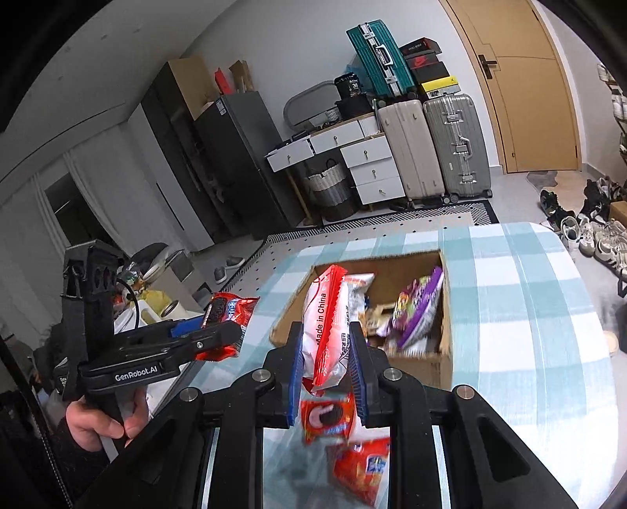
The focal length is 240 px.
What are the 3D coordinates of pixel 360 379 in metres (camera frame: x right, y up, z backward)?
(0.012, -0.038, -0.076)

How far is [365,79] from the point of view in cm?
147.9

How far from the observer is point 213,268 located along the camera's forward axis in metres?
2.666

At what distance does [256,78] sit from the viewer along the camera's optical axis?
6.131 ft

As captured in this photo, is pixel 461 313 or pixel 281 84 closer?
pixel 461 313

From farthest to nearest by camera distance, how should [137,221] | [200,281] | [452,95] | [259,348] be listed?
1. [137,221]
2. [200,281]
3. [452,95]
4. [259,348]

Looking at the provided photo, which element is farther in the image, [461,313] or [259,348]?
[259,348]

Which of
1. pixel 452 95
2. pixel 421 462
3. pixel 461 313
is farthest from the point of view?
pixel 452 95

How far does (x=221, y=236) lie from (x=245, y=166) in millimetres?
1323

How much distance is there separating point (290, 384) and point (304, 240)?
7.171 feet

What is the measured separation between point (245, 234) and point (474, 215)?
2.542 m

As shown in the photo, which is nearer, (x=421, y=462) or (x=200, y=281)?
(x=421, y=462)

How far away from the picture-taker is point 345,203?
2.214m

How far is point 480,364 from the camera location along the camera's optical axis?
0.258 metres

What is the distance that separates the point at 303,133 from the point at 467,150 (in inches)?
54.89

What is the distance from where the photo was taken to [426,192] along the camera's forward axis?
1.794 metres

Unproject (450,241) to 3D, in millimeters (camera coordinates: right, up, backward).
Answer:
(292, 68, -502)

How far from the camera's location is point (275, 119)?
2.129 m

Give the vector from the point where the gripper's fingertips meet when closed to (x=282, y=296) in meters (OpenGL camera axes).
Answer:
(-0.102, -0.026, -0.438)

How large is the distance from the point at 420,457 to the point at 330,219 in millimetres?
2338

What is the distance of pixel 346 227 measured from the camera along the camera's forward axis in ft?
6.870

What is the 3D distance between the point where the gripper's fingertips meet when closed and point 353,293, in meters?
0.227

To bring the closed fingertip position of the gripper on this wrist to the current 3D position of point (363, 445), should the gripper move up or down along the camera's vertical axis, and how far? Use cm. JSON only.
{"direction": "down", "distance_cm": 14.7}

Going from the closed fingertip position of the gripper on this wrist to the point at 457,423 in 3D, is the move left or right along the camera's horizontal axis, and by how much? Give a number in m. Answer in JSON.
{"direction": "right", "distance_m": 0.040}

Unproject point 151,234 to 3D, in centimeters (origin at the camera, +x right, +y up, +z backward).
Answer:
(-263.3, 55.8, -294.3)

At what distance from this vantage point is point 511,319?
0.922 feet

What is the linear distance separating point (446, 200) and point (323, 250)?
1.542 metres
